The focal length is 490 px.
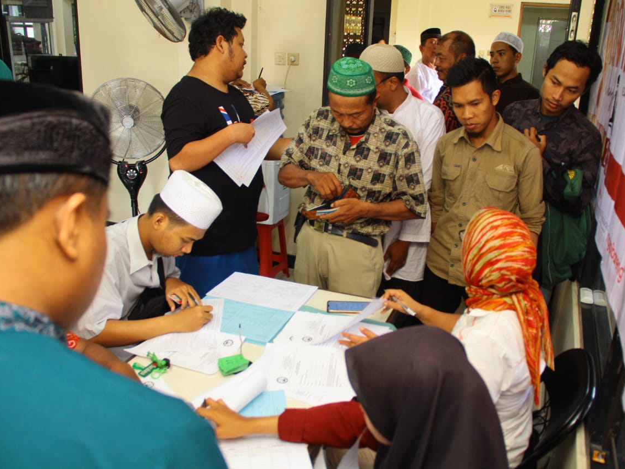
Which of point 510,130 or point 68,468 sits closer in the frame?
point 68,468

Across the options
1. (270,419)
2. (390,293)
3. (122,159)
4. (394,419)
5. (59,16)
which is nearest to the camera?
(394,419)

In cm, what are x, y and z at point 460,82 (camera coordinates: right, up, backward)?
(61, 63, -201)

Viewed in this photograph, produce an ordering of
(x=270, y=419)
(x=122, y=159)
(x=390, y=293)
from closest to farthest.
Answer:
1. (x=270, y=419)
2. (x=390, y=293)
3. (x=122, y=159)

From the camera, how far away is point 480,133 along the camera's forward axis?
2.07 m

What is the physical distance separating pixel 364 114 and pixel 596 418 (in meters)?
1.33

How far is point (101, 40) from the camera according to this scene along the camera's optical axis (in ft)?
12.2

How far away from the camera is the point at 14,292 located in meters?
0.46

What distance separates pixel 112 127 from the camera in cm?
305

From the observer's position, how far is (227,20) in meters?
2.11

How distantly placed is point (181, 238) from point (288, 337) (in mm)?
494

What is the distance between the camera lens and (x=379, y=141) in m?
2.05

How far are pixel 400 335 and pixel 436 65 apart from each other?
2953 millimetres

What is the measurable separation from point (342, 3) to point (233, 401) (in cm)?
315

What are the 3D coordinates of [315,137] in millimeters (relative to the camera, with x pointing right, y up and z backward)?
(15, 429, -2162)

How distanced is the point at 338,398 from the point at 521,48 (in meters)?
3.32

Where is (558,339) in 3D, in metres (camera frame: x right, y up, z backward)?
(1.18, -0.50, -2.31)

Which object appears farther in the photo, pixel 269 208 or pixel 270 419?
pixel 269 208

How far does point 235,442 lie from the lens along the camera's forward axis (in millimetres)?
1139

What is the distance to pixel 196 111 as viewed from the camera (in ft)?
6.66

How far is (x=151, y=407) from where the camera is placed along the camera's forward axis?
1.52 ft

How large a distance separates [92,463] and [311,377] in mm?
972

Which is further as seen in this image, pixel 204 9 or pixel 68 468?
pixel 204 9
